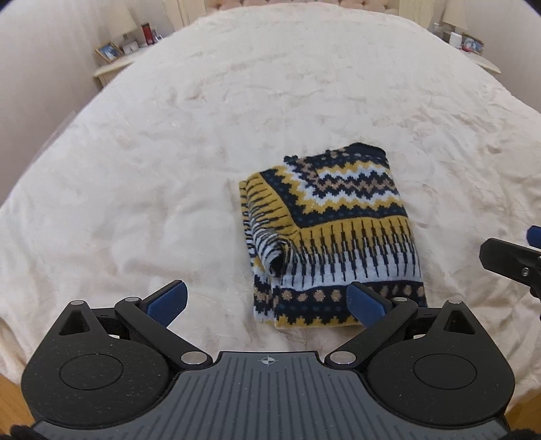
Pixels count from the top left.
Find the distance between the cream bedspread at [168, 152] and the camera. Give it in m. 0.445 metres
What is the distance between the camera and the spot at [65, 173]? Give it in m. 0.445 metres
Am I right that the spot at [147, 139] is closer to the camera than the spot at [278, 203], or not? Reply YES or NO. NO
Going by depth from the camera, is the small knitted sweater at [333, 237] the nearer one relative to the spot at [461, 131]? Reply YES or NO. YES
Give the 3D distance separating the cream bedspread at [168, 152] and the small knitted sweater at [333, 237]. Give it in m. 0.348 metres
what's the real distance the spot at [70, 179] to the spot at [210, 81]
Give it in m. 0.453 metres
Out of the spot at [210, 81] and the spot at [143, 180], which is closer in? the spot at [143, 180]
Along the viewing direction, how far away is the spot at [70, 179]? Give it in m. 0.432 metres
